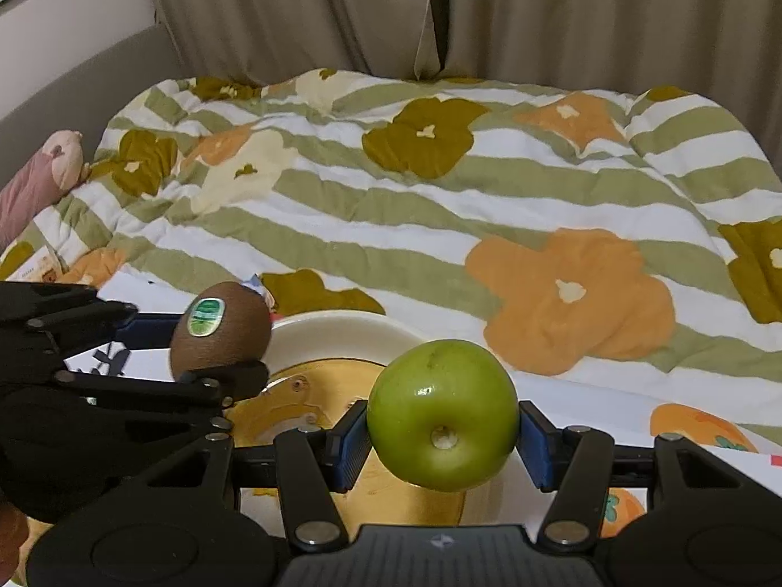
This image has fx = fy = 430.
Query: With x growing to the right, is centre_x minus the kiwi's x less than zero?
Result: No
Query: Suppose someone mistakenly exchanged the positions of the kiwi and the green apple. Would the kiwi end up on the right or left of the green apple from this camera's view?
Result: Right
